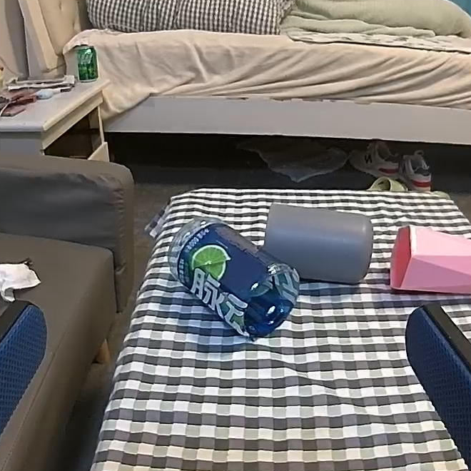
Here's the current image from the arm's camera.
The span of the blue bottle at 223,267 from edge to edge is 6.5 cm.
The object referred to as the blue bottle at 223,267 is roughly 12.0 cm long.
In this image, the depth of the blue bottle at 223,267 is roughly 35.6 cm.
